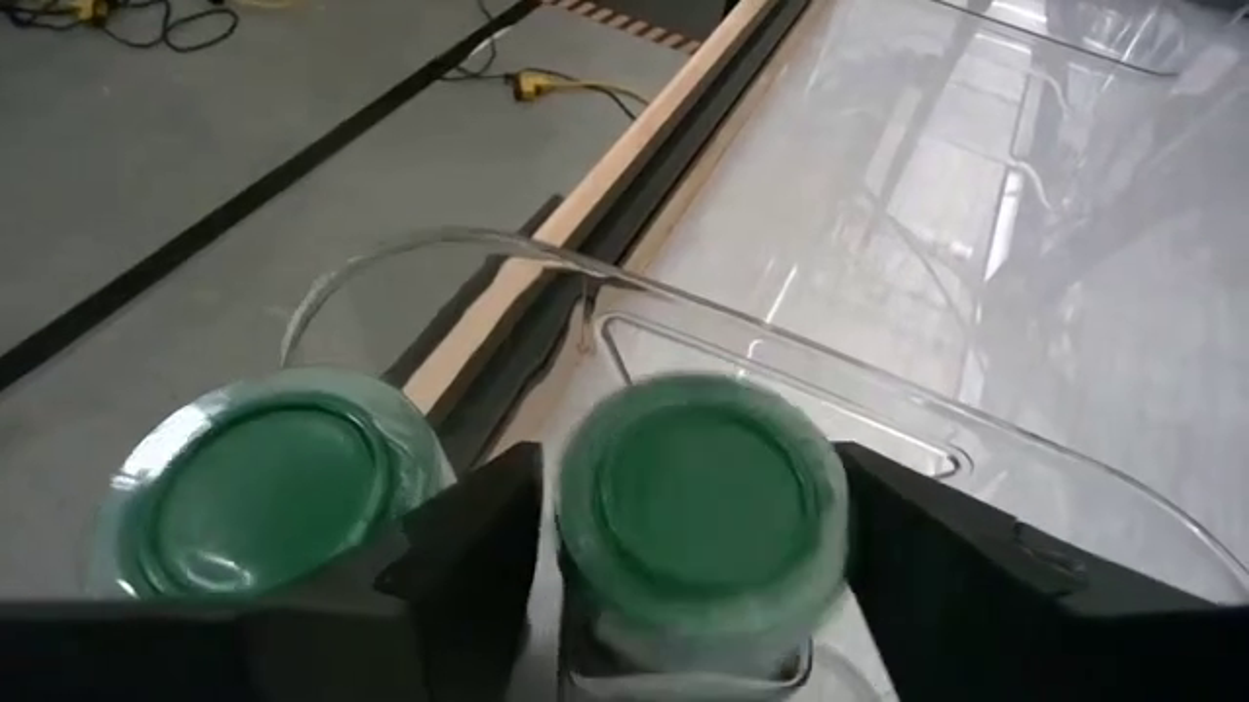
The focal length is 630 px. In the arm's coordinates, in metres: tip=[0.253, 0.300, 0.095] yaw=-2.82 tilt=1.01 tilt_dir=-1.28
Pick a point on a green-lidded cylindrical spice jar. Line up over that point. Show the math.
Green-lidded cylindrical spice jar: pixel (705, 496)
Going straight down, the gripper lands at: (688, 467)
Error right in the image ≈ -0.001 m
Error up in the image ≈ -0.015 m
Image right, in the arm's axes = (cos(yaw), sin(yaw)) = (cos(-2.82), sin(-2.82)) = (-0.949, -0.316)
Image up, in the arm's axes = (-sin(yaw), cos(yaw)) = (0.316, -0.949)
Move = error right × image right + error up × image up = -0.001 × (-0.949, -0.316) + (-0.015) × (0.316, -0.949) = (-0.004, 0.015) m
New position = tip + move = (0.253, 0.300) + (-0.004, 0.015) = (0.249, 0.315) m
Length of the move = √((-0.004)² + 0.015²) = 0.016 m
Lined up before the move (within 0.02 m)? 0.016 < 0.02, so yes
